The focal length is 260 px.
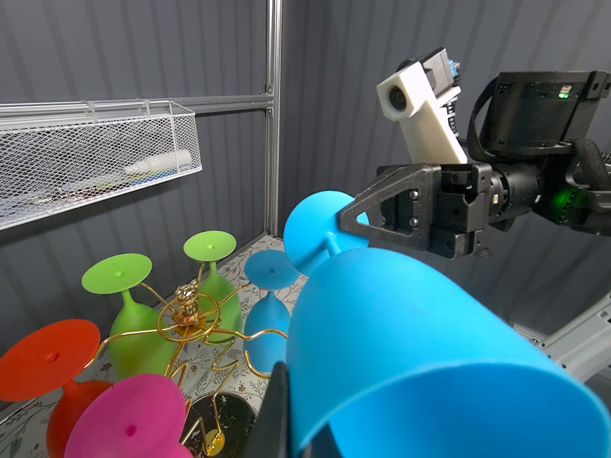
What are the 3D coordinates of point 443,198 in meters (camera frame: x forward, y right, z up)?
(0.216, 0.111, 0.023)

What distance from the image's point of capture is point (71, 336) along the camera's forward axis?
0.776 feet

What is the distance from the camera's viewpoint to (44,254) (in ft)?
1.445

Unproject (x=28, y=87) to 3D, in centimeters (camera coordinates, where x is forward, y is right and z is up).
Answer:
(36.4, -42.1, 20.1)

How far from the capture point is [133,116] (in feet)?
1.561

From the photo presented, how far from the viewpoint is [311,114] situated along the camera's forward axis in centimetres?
80.0

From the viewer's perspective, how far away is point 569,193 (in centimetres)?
24.5

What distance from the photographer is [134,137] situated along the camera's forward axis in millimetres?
423

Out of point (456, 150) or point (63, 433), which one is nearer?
point (456, 150)

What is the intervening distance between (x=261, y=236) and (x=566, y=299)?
2.914ft

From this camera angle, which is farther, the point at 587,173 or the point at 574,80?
the point at 587,173

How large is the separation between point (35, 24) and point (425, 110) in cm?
54.4

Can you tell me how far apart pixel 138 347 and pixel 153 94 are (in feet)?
1.521

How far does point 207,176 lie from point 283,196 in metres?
0.330

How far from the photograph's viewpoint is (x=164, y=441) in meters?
0.178

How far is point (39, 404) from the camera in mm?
448

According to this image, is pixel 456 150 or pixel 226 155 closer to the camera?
pixel 456 150
